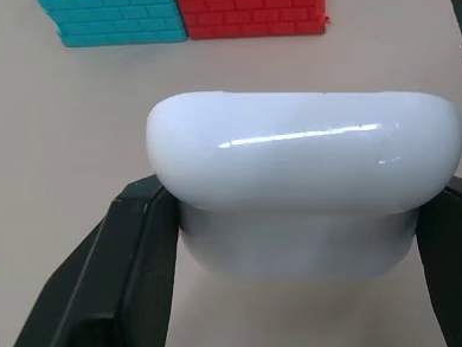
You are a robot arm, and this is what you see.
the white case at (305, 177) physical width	5 centimetres.
